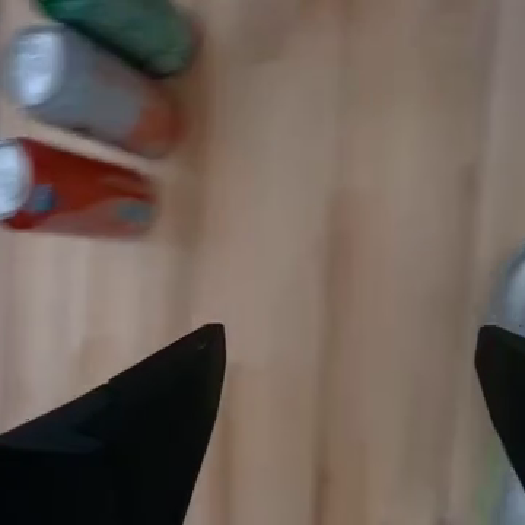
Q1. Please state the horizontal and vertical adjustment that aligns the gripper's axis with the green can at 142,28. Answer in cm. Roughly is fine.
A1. 13 cm left, then 10 cm up

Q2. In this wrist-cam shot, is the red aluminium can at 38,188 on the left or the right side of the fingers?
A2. left

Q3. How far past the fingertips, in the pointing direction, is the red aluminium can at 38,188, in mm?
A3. approximately 202 mm

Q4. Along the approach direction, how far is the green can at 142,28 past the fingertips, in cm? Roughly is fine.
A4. approximately 28 cm

